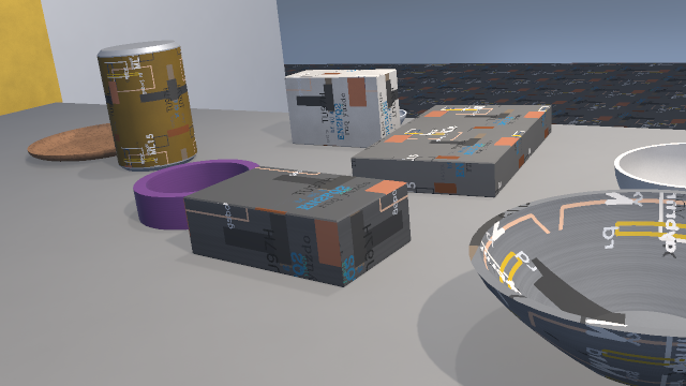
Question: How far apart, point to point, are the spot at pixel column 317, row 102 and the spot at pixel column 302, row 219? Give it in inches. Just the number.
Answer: 12.0

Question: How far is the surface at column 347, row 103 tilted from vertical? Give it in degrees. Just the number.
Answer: 0

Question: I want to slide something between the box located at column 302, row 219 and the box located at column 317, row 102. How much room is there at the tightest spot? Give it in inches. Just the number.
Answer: 7.2

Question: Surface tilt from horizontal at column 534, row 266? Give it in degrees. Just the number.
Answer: 47

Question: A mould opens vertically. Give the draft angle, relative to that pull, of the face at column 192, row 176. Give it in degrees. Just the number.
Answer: 0

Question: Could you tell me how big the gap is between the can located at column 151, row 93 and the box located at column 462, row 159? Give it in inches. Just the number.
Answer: 7.6

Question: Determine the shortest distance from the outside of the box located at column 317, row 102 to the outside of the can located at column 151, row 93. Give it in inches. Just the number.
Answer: 3.6

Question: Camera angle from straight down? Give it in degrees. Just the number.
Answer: 72

